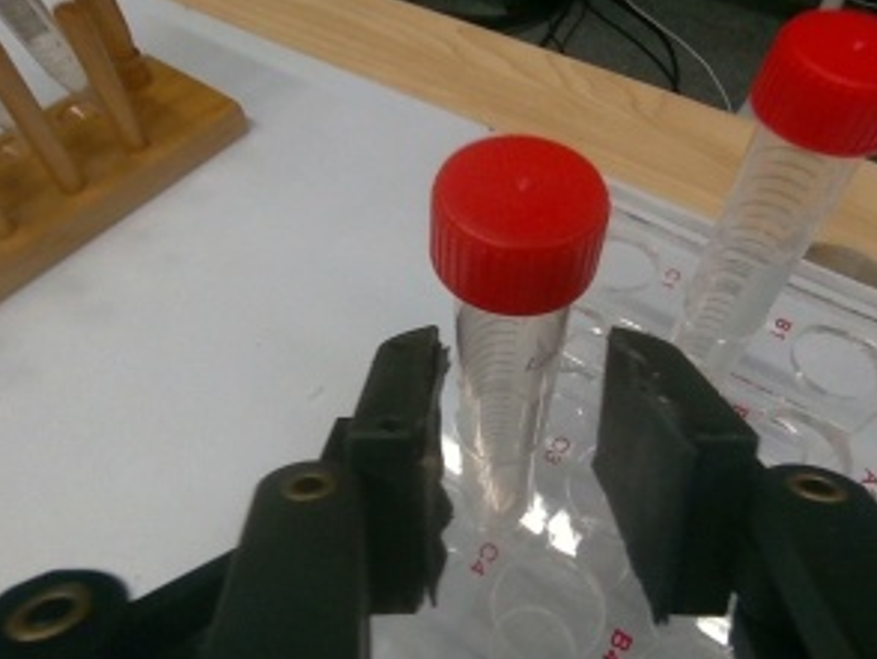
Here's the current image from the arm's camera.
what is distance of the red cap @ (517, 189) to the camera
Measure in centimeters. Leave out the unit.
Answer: 7
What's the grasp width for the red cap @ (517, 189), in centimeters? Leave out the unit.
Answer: 2
